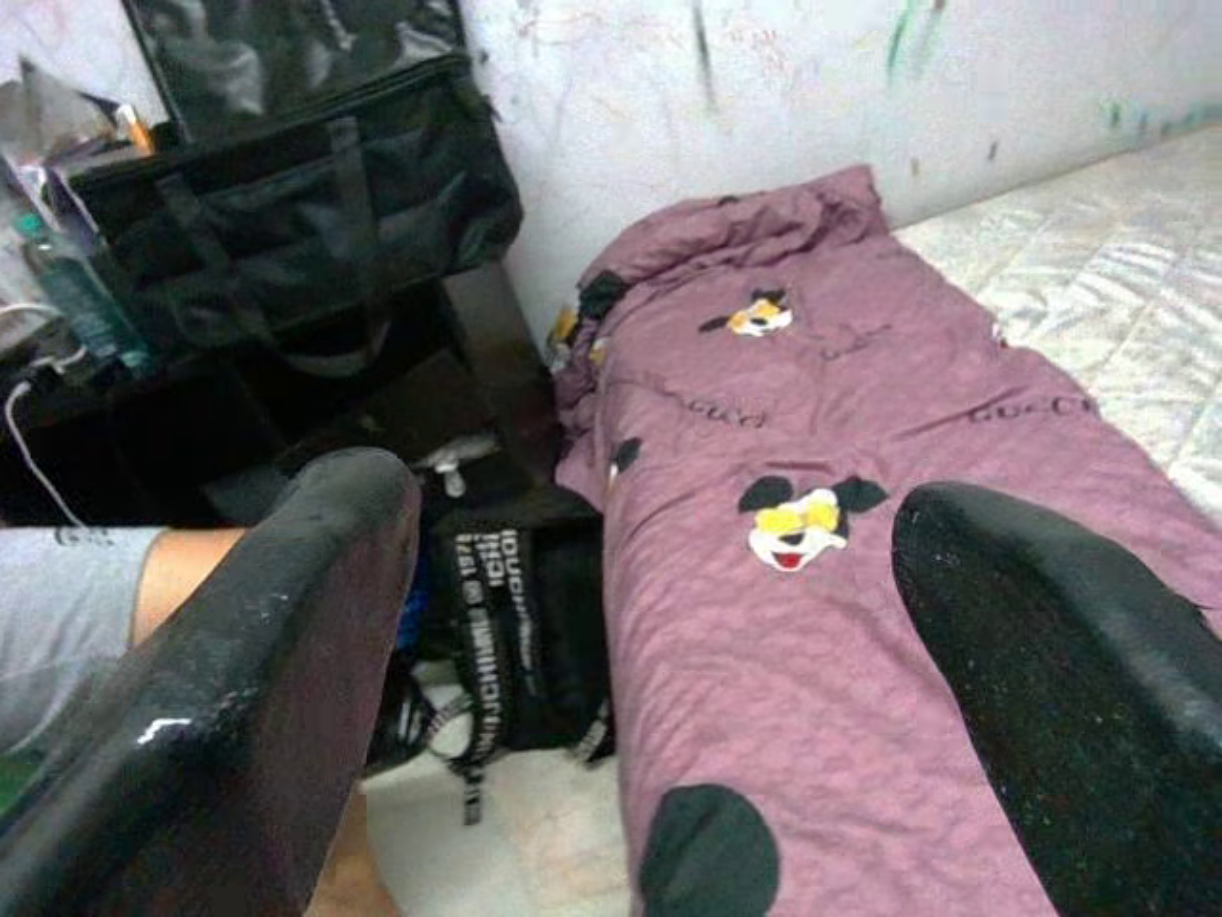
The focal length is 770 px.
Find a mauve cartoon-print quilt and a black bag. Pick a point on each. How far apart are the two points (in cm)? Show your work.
Mauve cartoon-print quilt: at (778, 371), depth ≈ 92.6 cm
Black bag: at (371, 191), depth ≈ 85.3 cm
Offset in the image plane ≈ 50.7 cm
Depth offset = 92.6 - 85.3 = 7.3 cm
Total distance = √(offset in the image plane² + depth offset²) = √(50.7² + 7.3²) = 51.2 cm
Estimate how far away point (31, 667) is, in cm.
57.5
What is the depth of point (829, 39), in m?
1.165
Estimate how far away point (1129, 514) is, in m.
0.561
